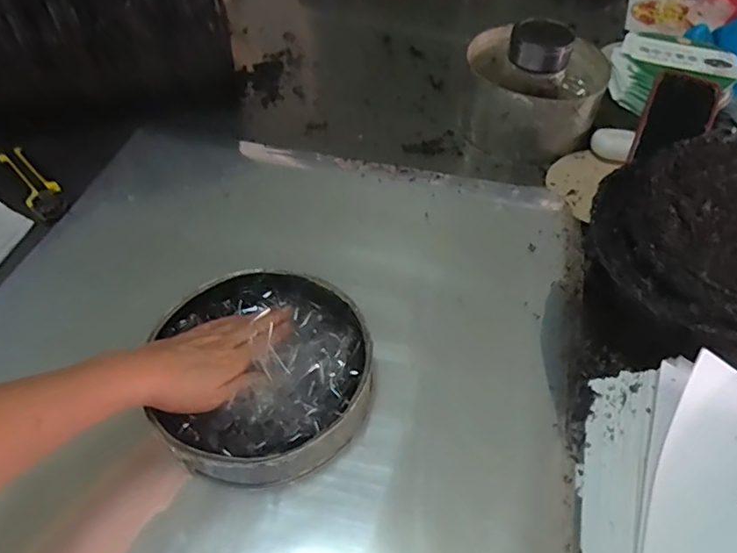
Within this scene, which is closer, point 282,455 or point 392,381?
point 282,455

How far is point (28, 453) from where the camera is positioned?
36.6 centimetres

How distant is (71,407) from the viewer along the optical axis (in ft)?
1.242

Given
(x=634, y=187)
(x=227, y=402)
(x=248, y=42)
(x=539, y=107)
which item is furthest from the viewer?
(x=248, y=42)

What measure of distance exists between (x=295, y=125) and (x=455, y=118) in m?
0.226

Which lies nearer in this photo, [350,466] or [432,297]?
[350,466]

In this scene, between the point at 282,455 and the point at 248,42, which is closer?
the point at 282,455

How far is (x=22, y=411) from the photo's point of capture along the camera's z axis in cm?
35.6

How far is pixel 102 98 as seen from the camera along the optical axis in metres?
0.763

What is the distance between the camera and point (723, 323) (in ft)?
1.424

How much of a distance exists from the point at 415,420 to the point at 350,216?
0.247 metres

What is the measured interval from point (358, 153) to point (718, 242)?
1.478 feet

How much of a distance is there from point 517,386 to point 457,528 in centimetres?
13.6

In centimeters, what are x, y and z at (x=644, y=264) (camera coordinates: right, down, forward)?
(23.9, -1.0, 46.9)

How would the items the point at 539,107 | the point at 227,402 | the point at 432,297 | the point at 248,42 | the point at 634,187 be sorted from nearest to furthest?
the point at 227,402, the point at 634,187, the point at 432,297, the point at 539,107, the point at 248,42

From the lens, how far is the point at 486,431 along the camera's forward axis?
1.572ft

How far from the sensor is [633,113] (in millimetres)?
703

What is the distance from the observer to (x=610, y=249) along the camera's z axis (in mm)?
485

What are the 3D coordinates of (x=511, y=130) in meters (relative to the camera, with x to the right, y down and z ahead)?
(0.183, -0.185, 0.699)

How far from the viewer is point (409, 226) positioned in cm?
62.4

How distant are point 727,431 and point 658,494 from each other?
0.278ft

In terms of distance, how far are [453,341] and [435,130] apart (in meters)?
0.336

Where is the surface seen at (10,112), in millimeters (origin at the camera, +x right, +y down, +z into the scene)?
(-516, -237, 835)
